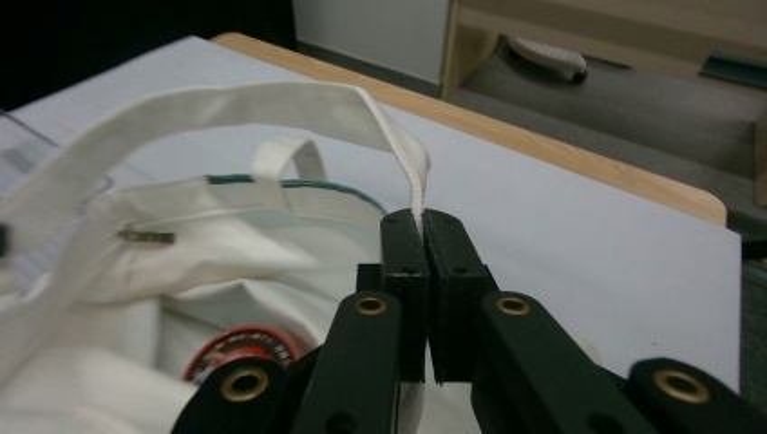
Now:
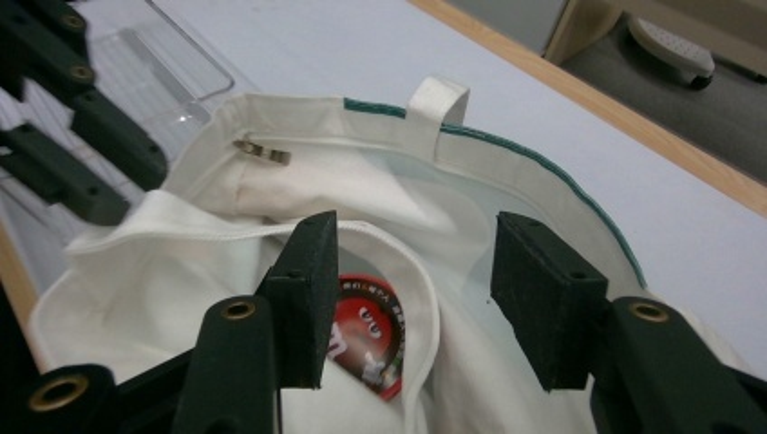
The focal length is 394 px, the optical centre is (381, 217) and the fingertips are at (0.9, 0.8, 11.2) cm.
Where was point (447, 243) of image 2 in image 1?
[320, 276]
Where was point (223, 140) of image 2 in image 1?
[104, 232]
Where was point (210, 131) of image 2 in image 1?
[88, 225]
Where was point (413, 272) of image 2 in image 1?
[293, 310]
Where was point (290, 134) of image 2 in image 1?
[168, 216]
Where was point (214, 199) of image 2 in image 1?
[105, 290]
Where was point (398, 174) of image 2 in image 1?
[271, 227]
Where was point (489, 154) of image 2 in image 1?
[324, 197]
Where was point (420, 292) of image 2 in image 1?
[297, 327]
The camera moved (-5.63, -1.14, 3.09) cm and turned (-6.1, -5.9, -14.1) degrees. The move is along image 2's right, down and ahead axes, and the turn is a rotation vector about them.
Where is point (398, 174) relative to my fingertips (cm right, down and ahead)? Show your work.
Same point in image 1: (271, 227)
Lens distortion: small
Without the rotation = (271, 227) rotated by (6.1, 5.9, 14.1) degrees = (319, 164)
Disparity in x = 319 − 398 = -79 px
Pixels from centre = 319 − 381 = -62 px
Depth = (focal length × move right − pixels from centre × move ahead) / disparity = (394 × (-5.63) − (-62) × 3.09) / (-79) = (-2218.22 − (-191.58)) / (-79) = -2026.64 / (-79) = 25.7 cm
Right of the camera = (x − centre x) × depth / focal length = (398 − 381) × 25.7 / 394 = 1.1 cm
Down from the camera = (y − centre y) × depth / focal length = (174 − 217) × 25.7 / 394 = -2.8 cm
Offset = (right, down, depth) − fingertips = (1.1, -2.8, 25.7) − (0.9, 0.8, 11.2) = (0.2, -3.6, 14.5) cm
If I closed now, would that point be between the fingertips? no
